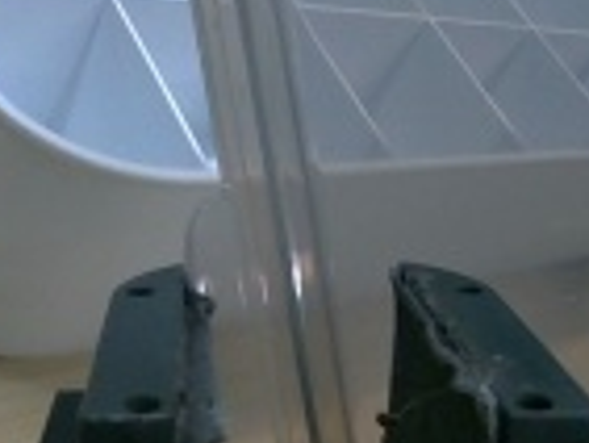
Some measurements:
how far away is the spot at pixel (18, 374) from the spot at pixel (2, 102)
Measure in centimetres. About 8.2 cm
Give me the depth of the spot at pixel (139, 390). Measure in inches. About 3.1 in
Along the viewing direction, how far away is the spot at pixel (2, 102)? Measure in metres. About 0.156 m
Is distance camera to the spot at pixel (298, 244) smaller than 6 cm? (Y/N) N
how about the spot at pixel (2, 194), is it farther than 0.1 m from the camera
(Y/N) Y
